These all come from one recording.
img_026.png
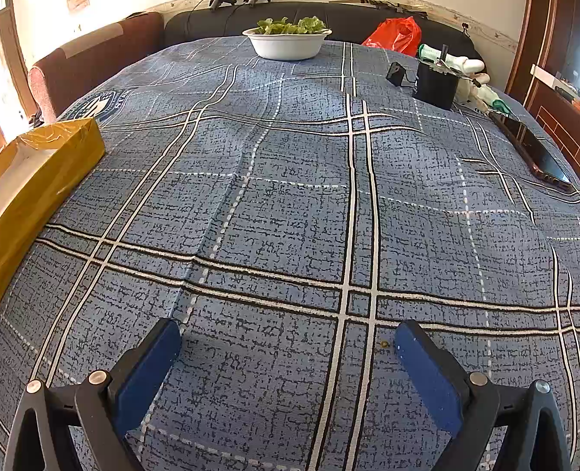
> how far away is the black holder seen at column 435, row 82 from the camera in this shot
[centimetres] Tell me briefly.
Around 24.7 cm.
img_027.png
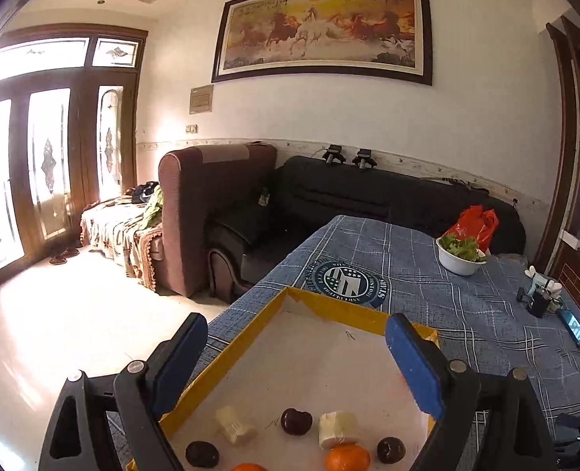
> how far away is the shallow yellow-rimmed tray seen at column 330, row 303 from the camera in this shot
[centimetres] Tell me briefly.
32.5 cm or so.
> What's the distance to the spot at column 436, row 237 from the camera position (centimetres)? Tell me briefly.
I'd say 132.2 cm.
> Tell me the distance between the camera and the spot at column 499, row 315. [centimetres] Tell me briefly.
Somewhere near 31.2 cm.
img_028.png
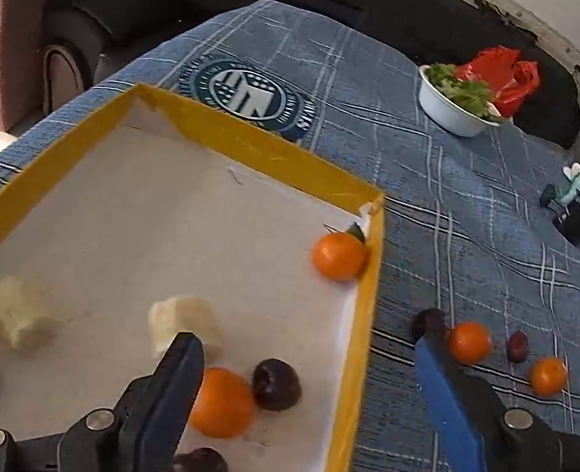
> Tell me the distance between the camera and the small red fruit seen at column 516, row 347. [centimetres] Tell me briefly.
Depth: 29.2 cm.
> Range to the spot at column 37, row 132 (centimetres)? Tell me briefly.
About 27.6 cm from the camera.
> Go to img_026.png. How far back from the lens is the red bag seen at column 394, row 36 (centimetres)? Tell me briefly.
Roughly 69.6 cm.
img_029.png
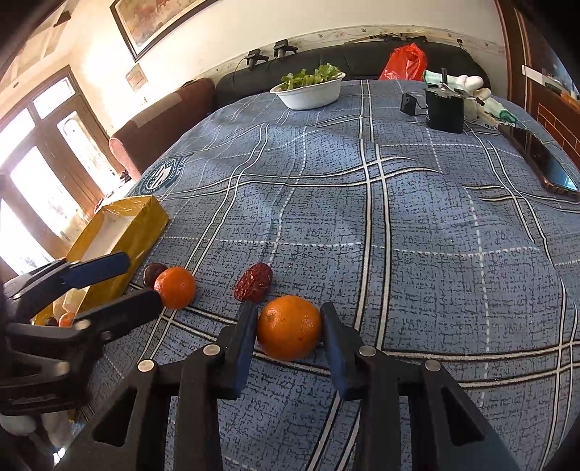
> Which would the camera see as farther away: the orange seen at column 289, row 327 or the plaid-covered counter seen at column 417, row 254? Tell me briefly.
Looks like the plaid-covered counter.
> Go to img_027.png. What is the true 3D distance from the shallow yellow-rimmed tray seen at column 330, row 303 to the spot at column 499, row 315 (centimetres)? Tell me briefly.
I get 34.0 cm.
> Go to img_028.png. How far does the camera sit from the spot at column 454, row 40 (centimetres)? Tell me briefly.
130.1 cm from the camera.
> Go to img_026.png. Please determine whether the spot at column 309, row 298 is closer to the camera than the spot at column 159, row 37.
yes
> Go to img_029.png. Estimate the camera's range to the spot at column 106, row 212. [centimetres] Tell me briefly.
Looks like 32.5 cm.
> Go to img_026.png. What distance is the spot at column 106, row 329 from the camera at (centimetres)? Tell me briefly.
Roughly 10.6 cm.
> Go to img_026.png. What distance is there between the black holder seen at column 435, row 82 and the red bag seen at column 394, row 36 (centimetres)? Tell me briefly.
The distance is about 72.3 cm.
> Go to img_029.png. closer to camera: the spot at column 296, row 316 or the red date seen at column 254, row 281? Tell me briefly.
Going with the spot at column 296, row 316.
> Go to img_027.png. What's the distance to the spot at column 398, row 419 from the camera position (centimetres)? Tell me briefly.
It's 18.4 cm away.
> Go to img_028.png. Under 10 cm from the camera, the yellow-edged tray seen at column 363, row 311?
no
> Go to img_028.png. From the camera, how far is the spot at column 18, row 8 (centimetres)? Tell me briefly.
Roughly 86.9 cm.
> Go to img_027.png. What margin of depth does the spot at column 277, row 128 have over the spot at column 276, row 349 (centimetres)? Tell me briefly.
by 157.8 cm
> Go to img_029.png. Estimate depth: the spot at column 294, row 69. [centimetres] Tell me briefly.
It's about 102.6 cm away.
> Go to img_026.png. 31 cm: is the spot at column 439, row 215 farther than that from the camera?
no
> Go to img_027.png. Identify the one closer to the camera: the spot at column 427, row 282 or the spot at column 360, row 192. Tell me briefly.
The spot at column 427, row 282, it seems.
